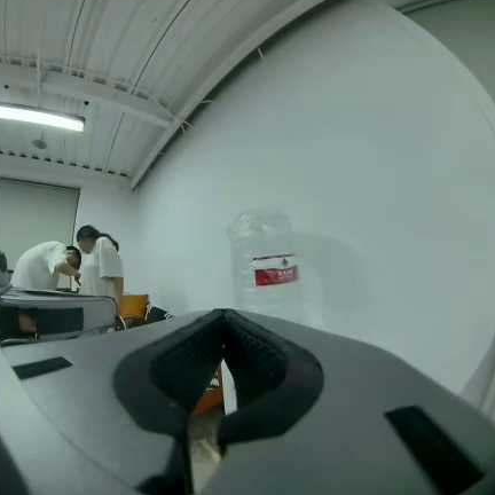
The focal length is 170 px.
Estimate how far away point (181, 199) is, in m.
1.696
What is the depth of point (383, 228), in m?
0.520
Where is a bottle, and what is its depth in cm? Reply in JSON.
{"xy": [267, 266], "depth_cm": 57.9}
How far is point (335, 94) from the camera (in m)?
0.673
